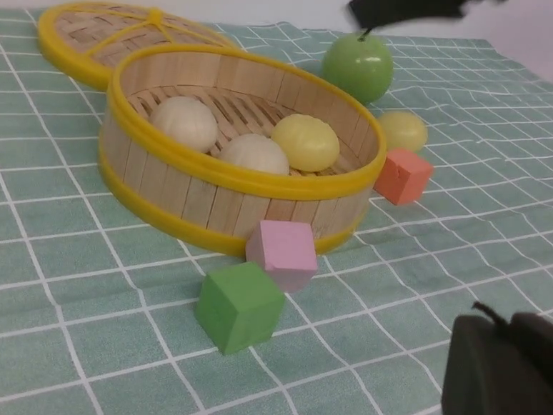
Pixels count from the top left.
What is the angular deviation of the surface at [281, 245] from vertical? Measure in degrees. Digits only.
72
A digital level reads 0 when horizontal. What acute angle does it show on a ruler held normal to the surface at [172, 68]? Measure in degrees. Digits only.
2
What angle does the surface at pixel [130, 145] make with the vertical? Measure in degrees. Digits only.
0
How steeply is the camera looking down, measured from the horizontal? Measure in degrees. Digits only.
31
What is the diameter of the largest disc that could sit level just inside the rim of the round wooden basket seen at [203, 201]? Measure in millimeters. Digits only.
214
